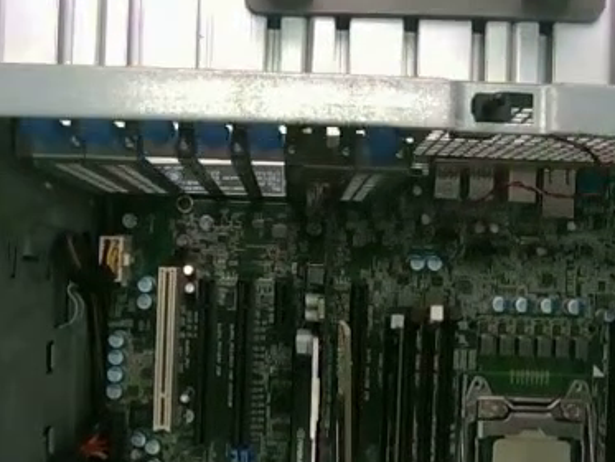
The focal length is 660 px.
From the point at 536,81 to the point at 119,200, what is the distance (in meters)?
0.247

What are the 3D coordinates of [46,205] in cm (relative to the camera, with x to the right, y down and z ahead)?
(-11.2, -1.1, 28.2)

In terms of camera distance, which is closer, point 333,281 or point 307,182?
point 307,182

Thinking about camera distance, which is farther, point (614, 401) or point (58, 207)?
point (614, 401)

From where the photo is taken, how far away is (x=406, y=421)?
1.140 ft

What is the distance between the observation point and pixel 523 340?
0.349 metres

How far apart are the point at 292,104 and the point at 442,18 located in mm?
214

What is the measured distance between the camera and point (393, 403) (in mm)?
349

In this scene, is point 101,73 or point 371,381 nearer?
point 101,73

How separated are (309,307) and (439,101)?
0.163m

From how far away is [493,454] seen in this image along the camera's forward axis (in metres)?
0.342

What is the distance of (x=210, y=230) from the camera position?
1.165ft

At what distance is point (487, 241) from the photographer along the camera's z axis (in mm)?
359

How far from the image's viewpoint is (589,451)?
0.347 m

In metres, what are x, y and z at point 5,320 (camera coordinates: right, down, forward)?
(-0.115, 0.034, 0.245)

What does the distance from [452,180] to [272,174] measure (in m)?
0.113

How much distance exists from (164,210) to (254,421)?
12.4cm

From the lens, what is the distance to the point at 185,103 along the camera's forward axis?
0.680ft

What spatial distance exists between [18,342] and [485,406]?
0.235 metres

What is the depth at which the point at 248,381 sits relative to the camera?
1.140 feet

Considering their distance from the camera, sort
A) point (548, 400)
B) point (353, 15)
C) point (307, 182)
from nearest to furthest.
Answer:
point (307, 182), point (548, 400), point (353, 15)

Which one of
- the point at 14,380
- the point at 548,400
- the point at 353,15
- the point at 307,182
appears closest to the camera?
the point at 14,380

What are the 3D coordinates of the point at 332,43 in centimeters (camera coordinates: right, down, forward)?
(1.4, -10.7, 38.5)
